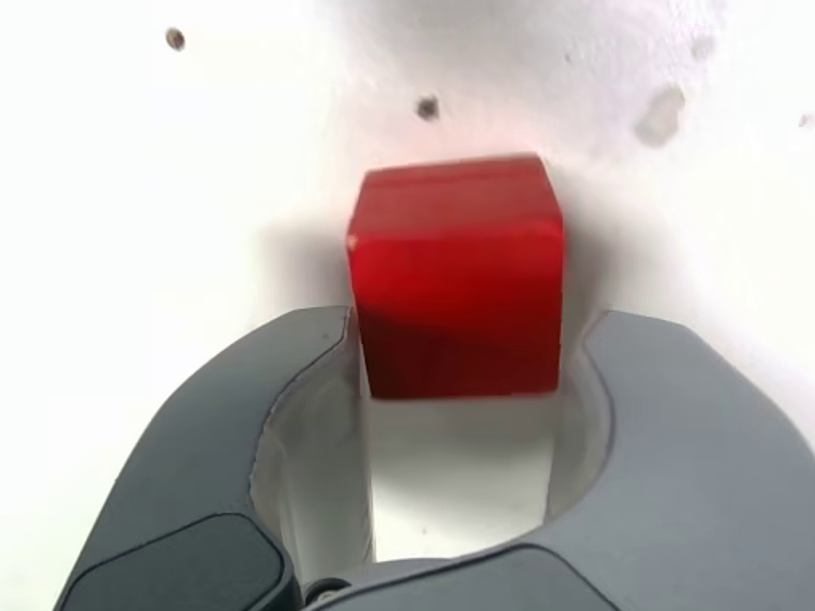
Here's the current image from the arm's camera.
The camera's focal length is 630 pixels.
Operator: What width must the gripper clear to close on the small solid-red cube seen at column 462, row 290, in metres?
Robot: 0.04
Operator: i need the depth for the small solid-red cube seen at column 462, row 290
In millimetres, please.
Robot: 118
